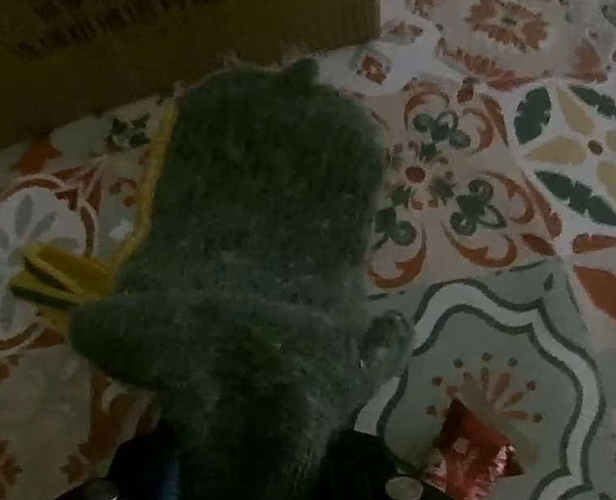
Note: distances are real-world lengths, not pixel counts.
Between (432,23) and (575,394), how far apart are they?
207 mm

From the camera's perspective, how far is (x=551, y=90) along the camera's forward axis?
0.736ft

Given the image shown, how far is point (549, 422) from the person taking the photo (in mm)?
149

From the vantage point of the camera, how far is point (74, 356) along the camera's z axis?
180 millimetres

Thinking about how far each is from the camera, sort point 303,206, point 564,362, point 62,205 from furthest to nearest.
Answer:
point 62,205 > point 564,362 > point 303,206

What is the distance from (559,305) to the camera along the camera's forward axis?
0.557ft

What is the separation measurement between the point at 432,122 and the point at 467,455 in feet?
0.477

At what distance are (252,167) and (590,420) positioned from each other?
14.1 cm

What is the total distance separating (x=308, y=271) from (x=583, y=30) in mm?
250

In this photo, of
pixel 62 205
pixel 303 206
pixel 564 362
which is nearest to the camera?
pixel 303 206

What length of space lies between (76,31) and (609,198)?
0.254 metres

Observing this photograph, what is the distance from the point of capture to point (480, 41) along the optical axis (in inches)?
9.76

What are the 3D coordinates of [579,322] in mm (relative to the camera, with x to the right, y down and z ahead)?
(102, 25, 165)

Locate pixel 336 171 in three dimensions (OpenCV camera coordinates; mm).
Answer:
(8, -21, 134)

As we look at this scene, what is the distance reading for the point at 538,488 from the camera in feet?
0.455

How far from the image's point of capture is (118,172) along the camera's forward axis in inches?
8.92

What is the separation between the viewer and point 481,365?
0.534 feet

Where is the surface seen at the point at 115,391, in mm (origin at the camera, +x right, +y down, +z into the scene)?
(-71, 53, 171)

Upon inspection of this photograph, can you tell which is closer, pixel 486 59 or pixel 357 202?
pixel 357 202

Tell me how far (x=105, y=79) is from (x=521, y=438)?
0.247m

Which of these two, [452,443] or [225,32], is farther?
[225,32]

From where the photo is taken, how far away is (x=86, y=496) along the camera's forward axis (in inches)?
2.81
